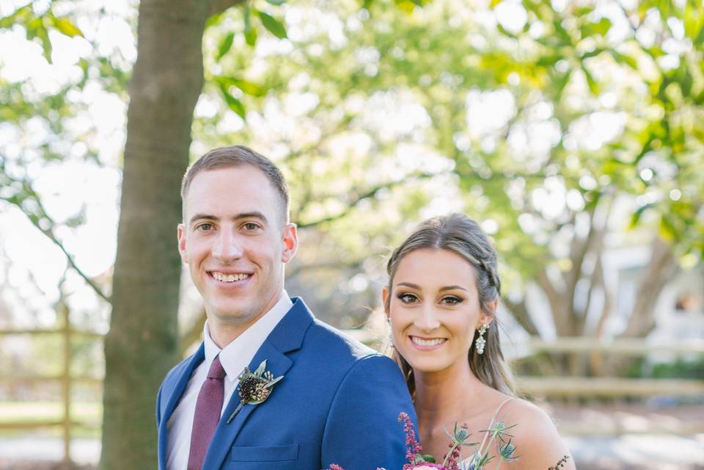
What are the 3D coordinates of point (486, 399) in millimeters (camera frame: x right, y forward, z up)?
(523, 3219, -640)

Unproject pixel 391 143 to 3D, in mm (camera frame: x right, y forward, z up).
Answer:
(421, 8727, 962)

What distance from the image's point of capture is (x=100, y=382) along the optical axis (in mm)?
9719

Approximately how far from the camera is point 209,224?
8.46 ft

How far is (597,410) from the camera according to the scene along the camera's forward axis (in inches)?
690

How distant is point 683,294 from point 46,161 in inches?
966

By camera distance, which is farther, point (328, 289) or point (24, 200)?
point (328, 289)

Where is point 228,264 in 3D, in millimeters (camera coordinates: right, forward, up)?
(-375, 2512, -90)

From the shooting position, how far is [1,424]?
369 inches

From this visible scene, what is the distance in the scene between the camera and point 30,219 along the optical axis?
4.17m

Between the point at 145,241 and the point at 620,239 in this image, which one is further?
the point at 620,239

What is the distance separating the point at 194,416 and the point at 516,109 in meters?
10.5

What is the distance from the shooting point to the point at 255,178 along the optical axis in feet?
8.41

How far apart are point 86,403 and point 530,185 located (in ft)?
41.3

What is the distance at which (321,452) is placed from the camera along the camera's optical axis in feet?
7.47

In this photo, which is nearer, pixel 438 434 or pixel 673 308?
pixel 438 434

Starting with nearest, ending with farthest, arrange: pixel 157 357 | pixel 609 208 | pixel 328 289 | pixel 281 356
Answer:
pixel 281 356 < pixel 157 357 < pixel 609 208 < pixel 328 289

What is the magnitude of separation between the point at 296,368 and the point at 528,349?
10264mm

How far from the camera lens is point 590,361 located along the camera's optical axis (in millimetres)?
19000

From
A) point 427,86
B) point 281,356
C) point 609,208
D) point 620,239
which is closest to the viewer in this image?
point 281,356

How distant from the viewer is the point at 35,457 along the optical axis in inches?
385

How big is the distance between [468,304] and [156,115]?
1.55 metres

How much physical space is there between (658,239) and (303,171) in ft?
36.4
